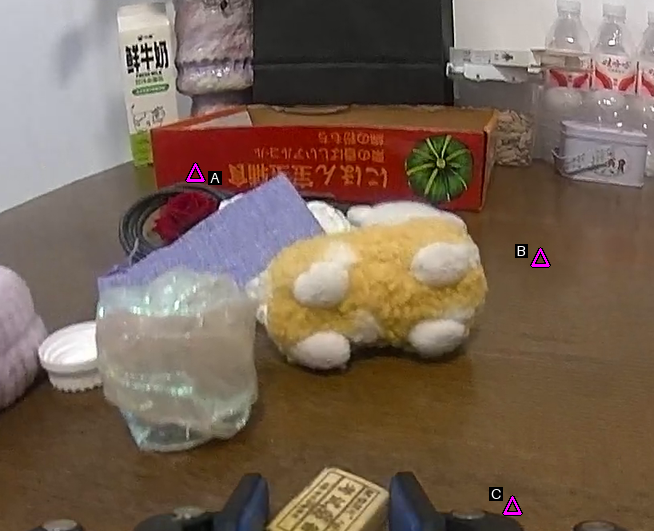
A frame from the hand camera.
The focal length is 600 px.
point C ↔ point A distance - 475 millimetres.
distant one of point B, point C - Point B.
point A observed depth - 576 millimetres.
